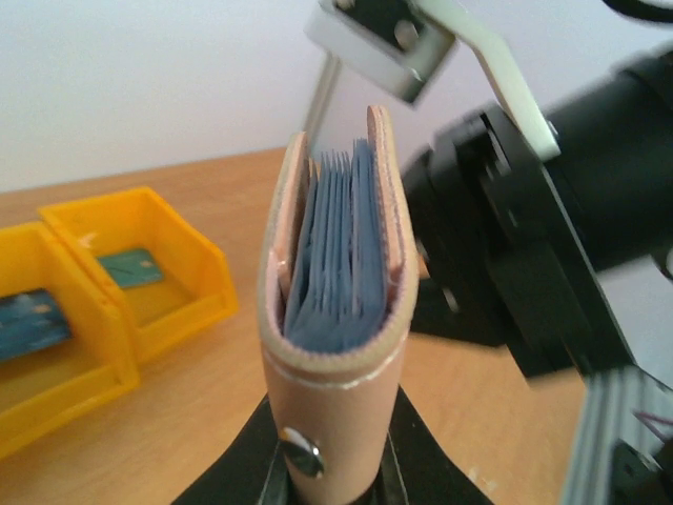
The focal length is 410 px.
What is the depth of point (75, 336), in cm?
38.4
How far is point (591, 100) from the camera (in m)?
0.12
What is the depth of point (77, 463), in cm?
31.3
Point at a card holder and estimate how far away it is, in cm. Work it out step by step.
Pixel: (338, 288)
Endpoints: (258, 306), (413, 306)
Size in the image = 413 - 258 = 155 px
Real size: about 1.9 cm
Depth = focal length * real size / size in the image = 410 * 1.9 / 155 = 5.0 cm
